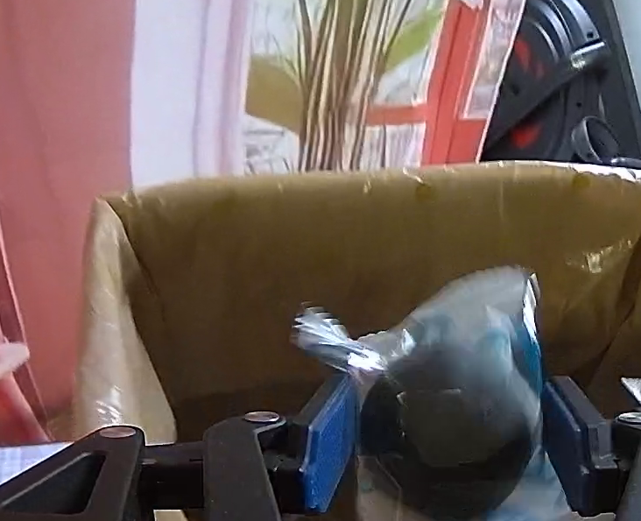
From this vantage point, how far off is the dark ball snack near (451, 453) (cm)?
Estimated at 13.8 centimetres.

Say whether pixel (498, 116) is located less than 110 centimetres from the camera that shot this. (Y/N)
N

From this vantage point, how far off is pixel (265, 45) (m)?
I'd say 0.470 metres.

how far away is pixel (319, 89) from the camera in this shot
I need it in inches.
Maybe 20.2 inches.

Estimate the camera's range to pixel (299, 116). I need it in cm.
About 52.0 centimetres.

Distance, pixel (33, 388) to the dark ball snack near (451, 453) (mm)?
Looks like 491 millimetres.

